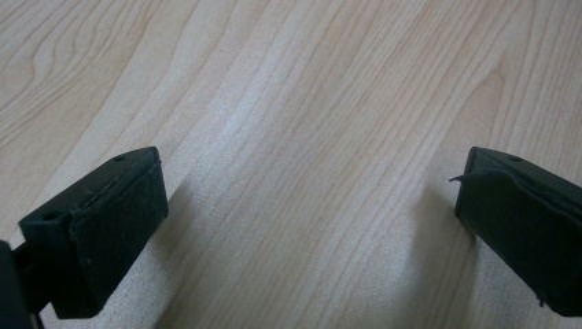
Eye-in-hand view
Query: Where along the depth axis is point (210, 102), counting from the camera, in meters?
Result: 0.111
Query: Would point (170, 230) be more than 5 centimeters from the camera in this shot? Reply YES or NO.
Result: YES.
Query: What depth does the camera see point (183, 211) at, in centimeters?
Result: 9.5
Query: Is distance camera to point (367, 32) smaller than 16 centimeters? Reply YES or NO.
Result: YES.
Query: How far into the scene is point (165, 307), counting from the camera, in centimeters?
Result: 8.4
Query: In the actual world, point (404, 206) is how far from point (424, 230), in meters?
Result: 0.010
